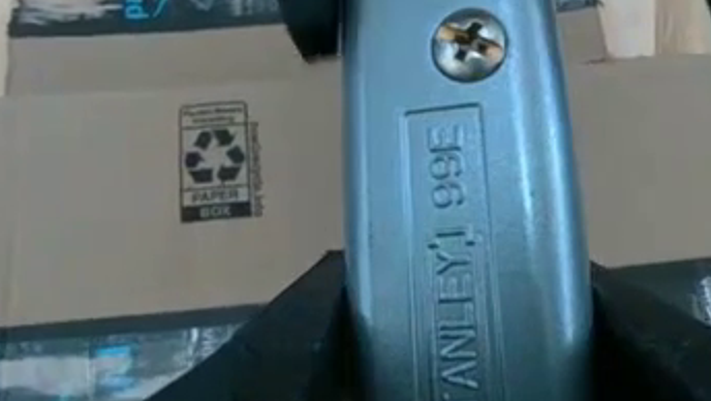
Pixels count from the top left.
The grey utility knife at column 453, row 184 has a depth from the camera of 8 centimetres.
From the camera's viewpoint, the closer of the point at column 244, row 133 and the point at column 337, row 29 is the point at column 337, row 29.
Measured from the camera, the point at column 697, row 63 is 31 centimetres away.
